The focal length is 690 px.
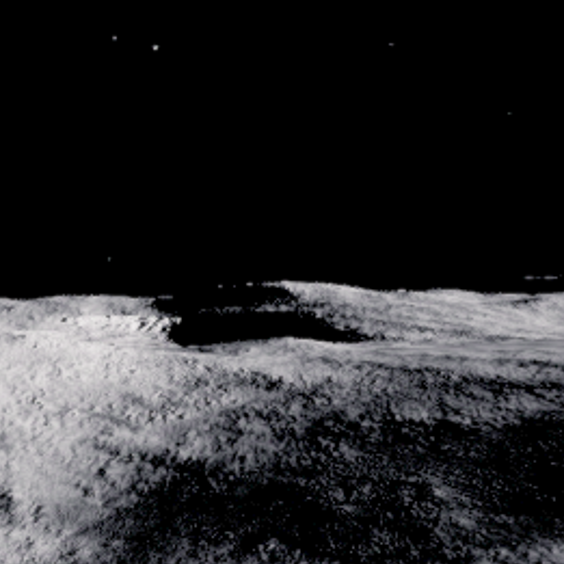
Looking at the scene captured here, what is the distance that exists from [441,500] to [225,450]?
26983 mm

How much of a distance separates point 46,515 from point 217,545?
58.9ft

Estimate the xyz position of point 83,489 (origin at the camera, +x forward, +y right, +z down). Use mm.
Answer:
(57691, -15883, 17306)

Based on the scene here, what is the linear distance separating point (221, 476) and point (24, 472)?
54.8 ft

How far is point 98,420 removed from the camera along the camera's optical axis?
73852 millimetres

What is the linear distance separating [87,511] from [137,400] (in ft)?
91.7

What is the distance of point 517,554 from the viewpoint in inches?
1206

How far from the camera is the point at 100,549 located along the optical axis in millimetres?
46163

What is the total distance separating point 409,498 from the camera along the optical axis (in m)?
44.1

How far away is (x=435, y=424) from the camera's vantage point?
6373cm

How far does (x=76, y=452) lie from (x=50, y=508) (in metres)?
10.6

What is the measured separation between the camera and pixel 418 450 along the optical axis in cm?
5558

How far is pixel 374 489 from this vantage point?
47.5m

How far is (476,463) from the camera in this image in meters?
48.7

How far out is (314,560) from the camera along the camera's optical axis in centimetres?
3561

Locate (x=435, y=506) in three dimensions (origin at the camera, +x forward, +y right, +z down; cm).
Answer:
(4132, 968, 1418)

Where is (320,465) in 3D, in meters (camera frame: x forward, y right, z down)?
(56.42, 3.46, 15.53)
